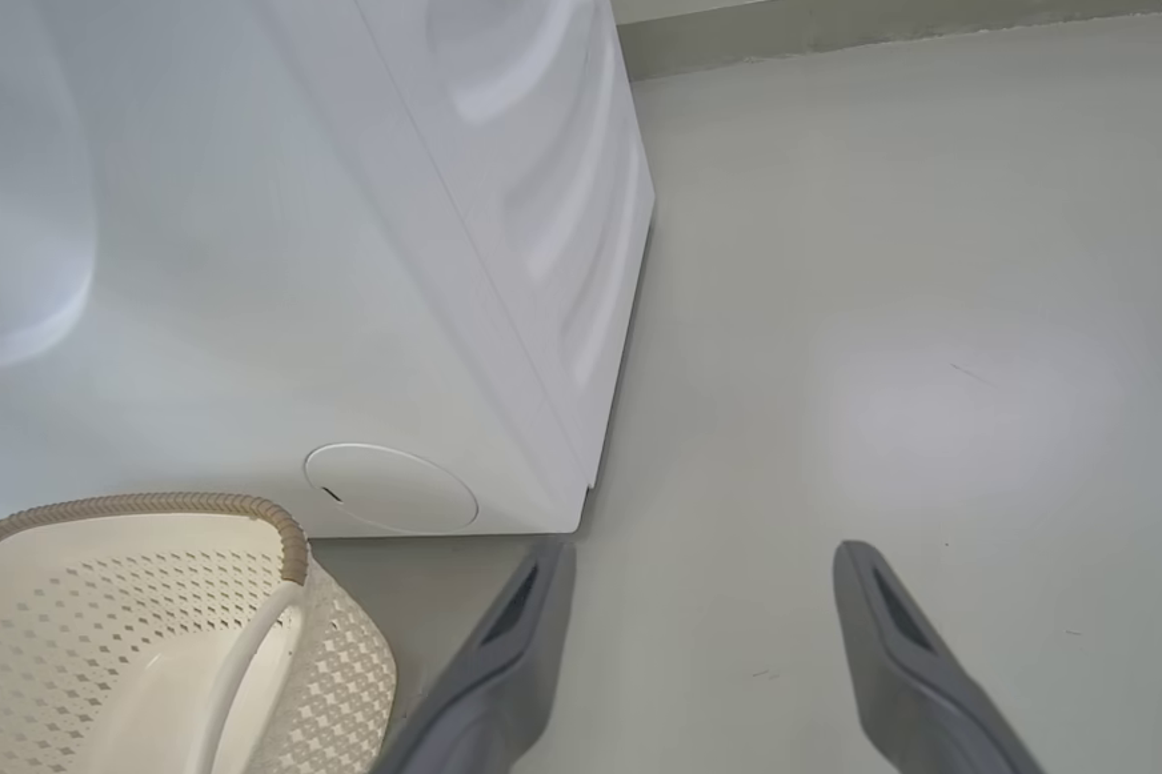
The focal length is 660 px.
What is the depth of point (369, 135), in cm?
23.8
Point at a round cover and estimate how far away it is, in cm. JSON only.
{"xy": [392, 488], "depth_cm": 40.9}
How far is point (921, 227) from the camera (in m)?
0.577
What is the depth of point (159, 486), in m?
0.431
